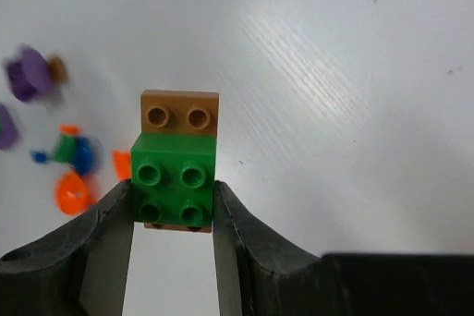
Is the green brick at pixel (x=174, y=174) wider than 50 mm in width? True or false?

False.

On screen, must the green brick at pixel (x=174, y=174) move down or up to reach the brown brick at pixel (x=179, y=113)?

Up.

